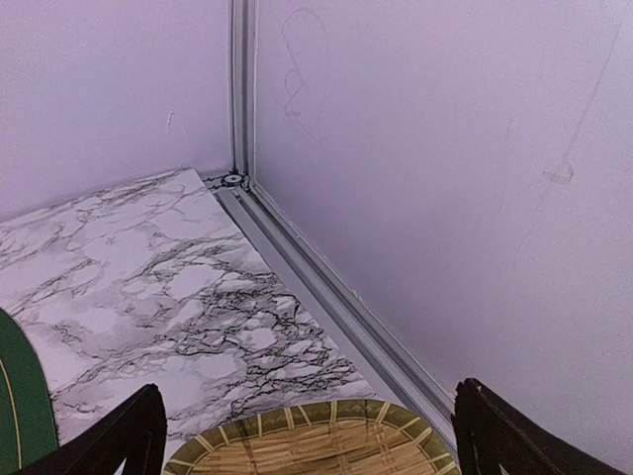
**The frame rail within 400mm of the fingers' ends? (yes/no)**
Yes.

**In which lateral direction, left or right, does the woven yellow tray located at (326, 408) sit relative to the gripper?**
Right.

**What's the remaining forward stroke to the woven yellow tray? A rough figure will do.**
About 66mm.

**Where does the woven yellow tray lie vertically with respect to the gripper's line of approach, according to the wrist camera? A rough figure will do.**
Down: 95mm.

